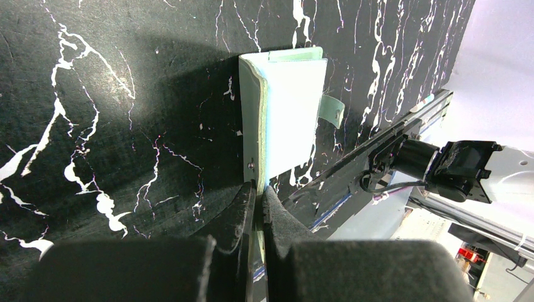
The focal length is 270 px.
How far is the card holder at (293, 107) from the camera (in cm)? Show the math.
True size: about 9.5 cm
Opposite edges: (289, 49), (295, 165)
Size in pixels = sqrt((295 - 289)^2 + (165 - 49)^2) = 116 px
Depth = focal length * true size / size in pixels = 270 * 9.5 / 116 = 22.1 cm
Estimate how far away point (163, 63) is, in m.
0.14
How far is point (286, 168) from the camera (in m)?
0.23
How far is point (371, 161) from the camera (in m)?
0.42
